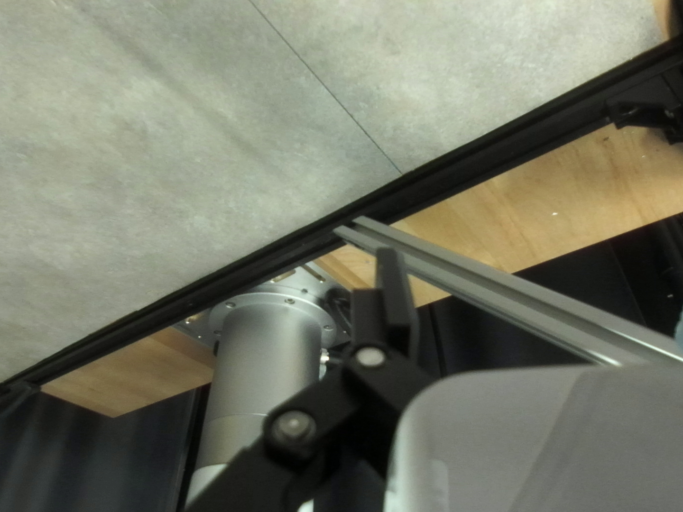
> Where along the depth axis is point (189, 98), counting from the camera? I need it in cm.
31.0
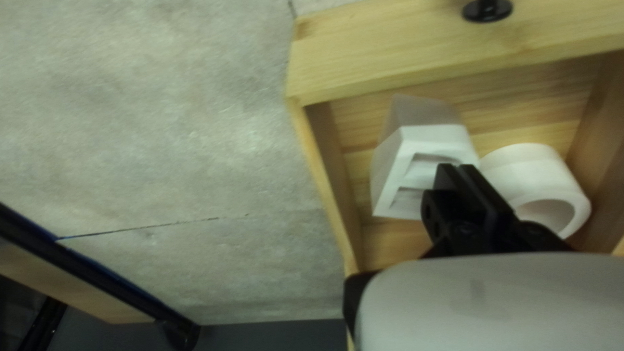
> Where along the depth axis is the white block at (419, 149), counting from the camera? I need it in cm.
17.5
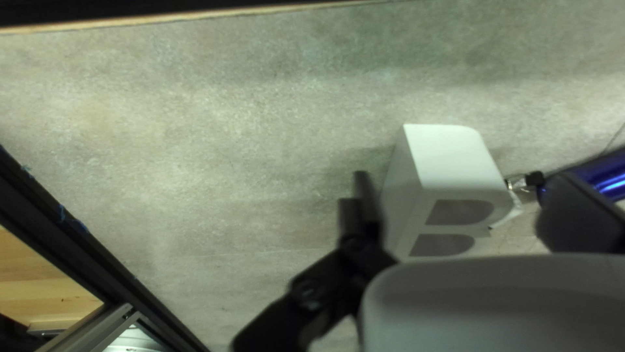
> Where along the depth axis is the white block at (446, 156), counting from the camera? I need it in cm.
15.6
